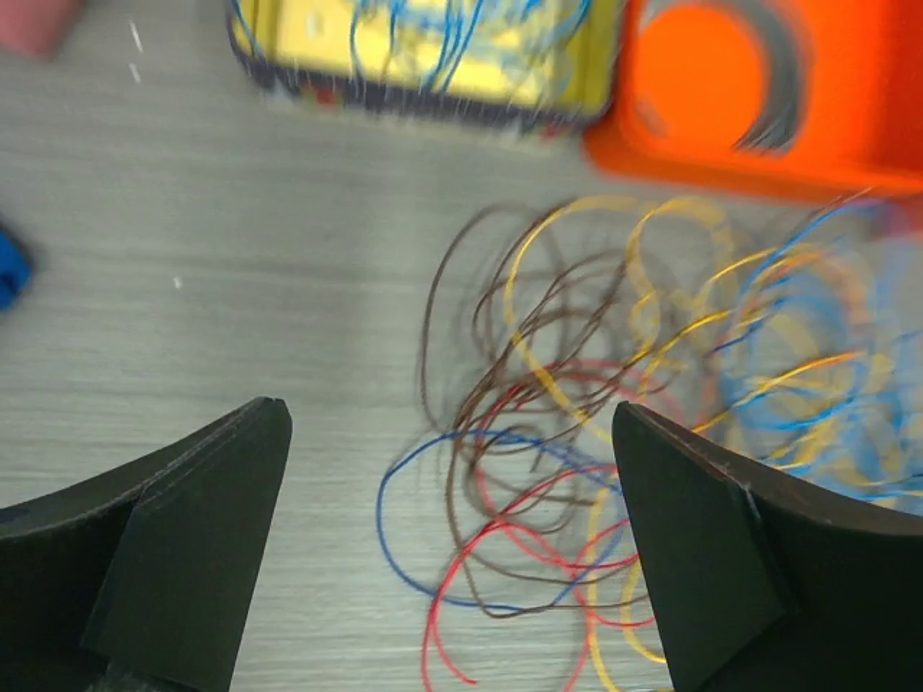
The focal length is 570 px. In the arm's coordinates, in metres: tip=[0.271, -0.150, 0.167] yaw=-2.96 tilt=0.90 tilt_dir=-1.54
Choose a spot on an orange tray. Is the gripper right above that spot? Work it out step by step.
Orange tray: at (690, 85)
Spot straight below the gripper: (400, 386)
Gap right in the image ≈ 0.162 m
Gap up in the image ≈ 0.168 m
Image right, in the arm's axes = (cos(yaw), sin(yaw)) = (cos(-2.96), sin(-2.96)) = (-0.984, -0.181)
Image up, in the arm's axes = (-sin(yaw), cos(yaw)) = (0.181, -0.984)
Move = gap right · image right + gap up · image up = 0.162 · (-0.984, -0.181) + 0.168 · (0.181, -0.984) = (-0.129, -0.195) m
Target = tip + move = (0.271, -0.150) + (-0.129, -0.195) = (0.142, -0.345) m
Length of the move = √((-0.129)² + (-0.195)²) = 0.234 m
Lined up (within 0.02 m)? 0.234 ≥ 0.02, so no
